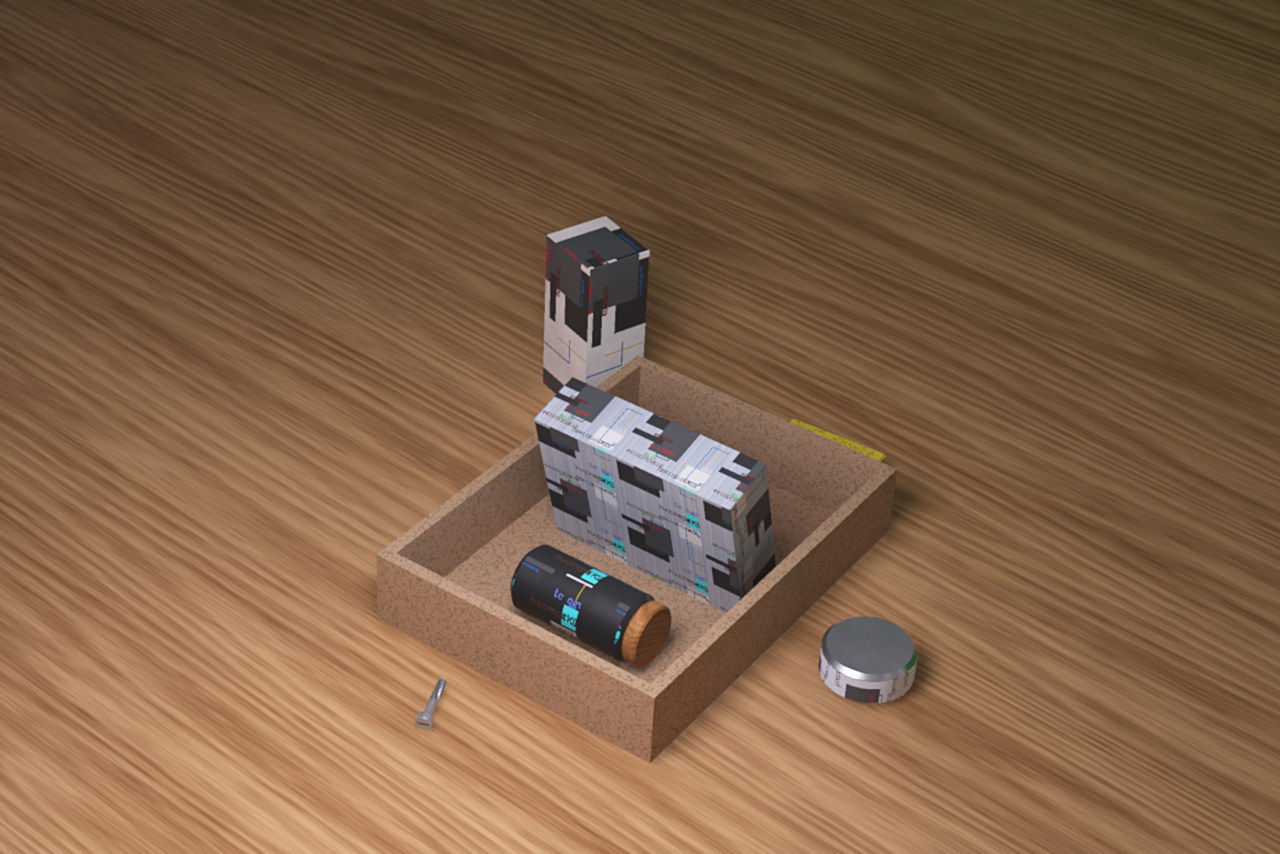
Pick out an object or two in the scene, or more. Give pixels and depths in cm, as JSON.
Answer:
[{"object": "bolt", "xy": [426, 715], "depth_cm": 196.8}, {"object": "can", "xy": [867, 660], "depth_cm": 202.0}]

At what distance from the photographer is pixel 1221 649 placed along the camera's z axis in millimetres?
2107

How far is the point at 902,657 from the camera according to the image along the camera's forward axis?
202.6cm

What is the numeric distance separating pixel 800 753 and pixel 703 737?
0.084 metres

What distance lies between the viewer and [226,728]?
196.6cm

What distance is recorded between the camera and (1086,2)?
10.467 ft

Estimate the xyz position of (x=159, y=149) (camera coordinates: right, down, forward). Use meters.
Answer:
(-0.571, -0.330, 2.749)

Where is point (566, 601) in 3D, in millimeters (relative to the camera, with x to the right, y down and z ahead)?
(-65, 154, 2037)

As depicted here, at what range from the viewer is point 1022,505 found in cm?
226.7

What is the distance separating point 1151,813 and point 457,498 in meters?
0.672

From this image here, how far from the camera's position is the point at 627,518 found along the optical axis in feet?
6.894

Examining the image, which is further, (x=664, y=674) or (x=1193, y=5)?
(x=1193, y=5)

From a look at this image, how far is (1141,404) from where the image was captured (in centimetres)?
241.6

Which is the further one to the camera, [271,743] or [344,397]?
[344,397]

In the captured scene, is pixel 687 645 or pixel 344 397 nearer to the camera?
pixel 687 645

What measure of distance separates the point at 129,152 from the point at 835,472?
1.020 meters

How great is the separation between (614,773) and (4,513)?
66.1 centimetres

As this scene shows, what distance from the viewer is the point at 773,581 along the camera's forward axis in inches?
80.27
